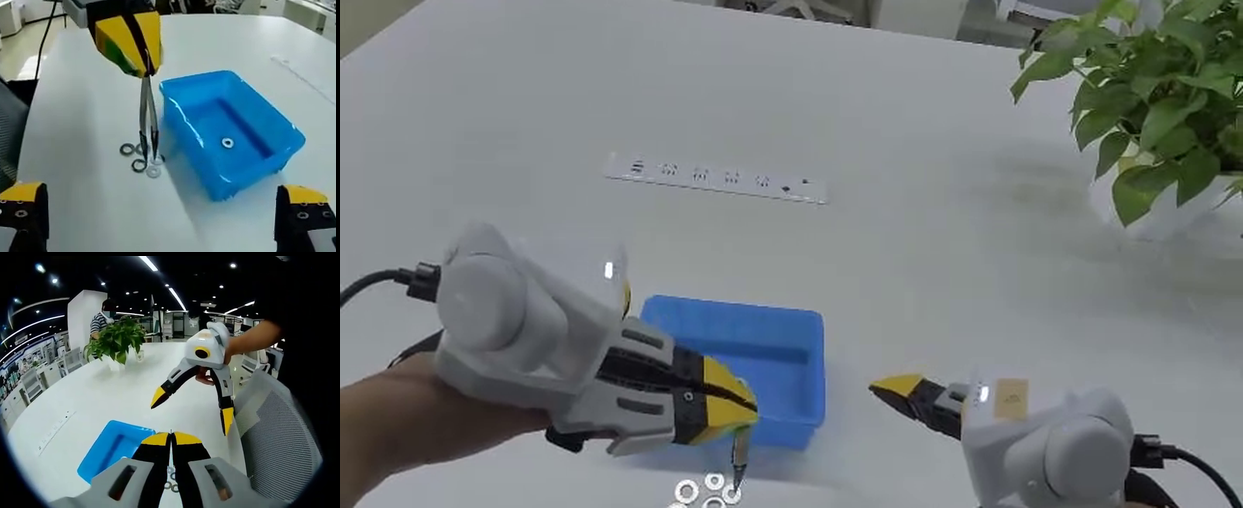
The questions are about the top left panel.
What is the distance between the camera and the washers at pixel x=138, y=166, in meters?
Looks like 0.235 m.
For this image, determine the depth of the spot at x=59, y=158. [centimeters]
23.2 cm from the camera.
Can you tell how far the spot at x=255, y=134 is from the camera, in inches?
Roughly 10.5 in from the viewpoint.
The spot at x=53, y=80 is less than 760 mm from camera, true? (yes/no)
Yes
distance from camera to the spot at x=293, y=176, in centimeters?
Roughly 22.1 cm from the viewpoint.
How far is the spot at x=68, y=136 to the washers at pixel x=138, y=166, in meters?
roughly 0.111 m
